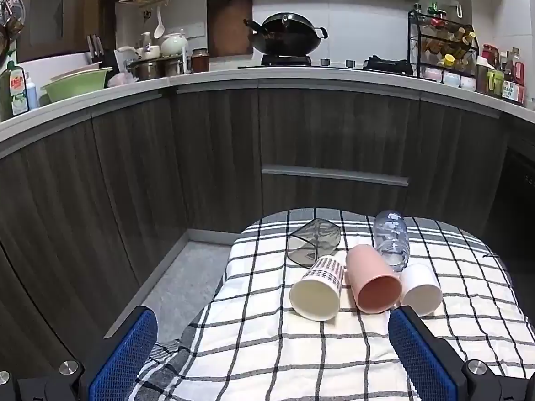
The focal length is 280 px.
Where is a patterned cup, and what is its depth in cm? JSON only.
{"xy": [318, 291], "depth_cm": 37.7}
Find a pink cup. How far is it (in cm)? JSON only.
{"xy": [374, 284], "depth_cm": 41.4}
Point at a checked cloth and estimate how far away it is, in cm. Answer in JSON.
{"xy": [275, 398], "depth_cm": 29.0}
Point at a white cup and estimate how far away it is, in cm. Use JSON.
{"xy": [421, 290], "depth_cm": 36.6}
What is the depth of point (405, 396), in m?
0.275
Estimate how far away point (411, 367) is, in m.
0.085
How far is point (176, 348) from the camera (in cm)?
34.2
